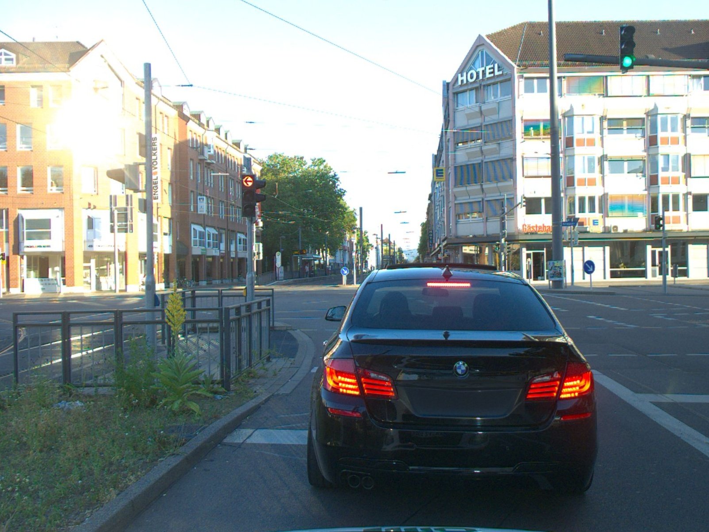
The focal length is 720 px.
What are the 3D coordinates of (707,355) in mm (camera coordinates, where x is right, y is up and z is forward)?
(5859, -1410, 11659)

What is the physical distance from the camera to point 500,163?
57.5 m

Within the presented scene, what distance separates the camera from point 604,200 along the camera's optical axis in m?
56.8

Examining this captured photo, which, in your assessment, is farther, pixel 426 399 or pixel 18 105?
pixel 18 105

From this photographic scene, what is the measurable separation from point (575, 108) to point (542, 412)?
5641cm

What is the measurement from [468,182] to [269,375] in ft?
173

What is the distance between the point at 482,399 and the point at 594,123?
56957 millimetres

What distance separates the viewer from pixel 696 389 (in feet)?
28.0

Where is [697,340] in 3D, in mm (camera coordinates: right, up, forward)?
(6775, -1400, 13877)

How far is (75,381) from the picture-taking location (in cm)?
867

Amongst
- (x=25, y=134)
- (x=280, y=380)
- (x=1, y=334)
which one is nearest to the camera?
(x=280, y=380)

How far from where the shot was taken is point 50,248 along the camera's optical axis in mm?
57721

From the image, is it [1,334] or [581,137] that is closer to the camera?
[1,334]

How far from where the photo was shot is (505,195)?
5394 cm

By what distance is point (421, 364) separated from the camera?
4.08 m

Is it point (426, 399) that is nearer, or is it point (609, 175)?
point (426, 399)

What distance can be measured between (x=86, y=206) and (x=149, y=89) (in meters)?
50.9

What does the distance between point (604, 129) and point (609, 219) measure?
22.6 feet

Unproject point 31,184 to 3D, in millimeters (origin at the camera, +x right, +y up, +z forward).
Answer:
(-30005, 7226, 67791)

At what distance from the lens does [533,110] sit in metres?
56.6

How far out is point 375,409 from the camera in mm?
3932

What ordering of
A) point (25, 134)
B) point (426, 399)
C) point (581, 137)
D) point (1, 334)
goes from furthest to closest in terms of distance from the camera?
point (25, 134) > point (581, 137) > point (1, 334) > point (426, 399)

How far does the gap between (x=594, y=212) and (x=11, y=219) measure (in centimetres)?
4657
